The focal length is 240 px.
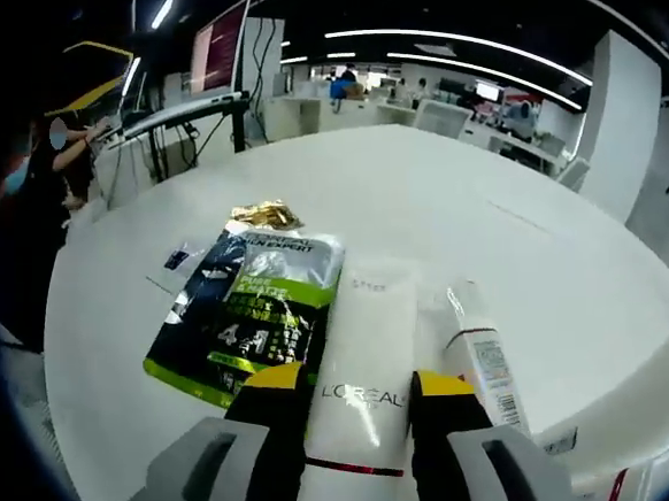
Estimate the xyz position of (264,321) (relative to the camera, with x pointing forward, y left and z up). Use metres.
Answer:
(0.141, 0.043, -0.043)

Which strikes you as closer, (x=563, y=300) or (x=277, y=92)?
(x=563, y=300)

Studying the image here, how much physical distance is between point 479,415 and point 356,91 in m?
3.123

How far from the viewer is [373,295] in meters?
0.131

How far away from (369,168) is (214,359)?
363 mm

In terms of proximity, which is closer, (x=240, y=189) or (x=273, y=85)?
(x=240, y=189)

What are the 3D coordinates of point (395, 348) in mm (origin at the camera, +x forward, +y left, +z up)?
(105, -28, -46)

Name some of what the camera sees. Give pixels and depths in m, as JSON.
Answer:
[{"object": "smaller tube", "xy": [478, 356], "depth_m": 0.099}, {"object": "white tube", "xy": [362, 368], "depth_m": 0.097}, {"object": "white table", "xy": [471, 247], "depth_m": 0.220}, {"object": "green sachet", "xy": [253, 309], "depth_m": 0.147}]

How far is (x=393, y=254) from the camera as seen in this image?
0.682 ft

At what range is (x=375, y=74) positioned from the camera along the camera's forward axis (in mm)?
4026

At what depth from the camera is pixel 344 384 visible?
0.090 meters

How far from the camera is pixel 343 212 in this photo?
0.875 feet

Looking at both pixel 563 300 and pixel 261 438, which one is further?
pixel 563 300

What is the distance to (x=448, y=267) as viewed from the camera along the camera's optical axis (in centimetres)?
19.5

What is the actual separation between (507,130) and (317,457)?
3.333 meters

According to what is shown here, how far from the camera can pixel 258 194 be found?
11.79 inches

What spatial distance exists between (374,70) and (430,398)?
5500 mm

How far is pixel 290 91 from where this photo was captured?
132.02 inches
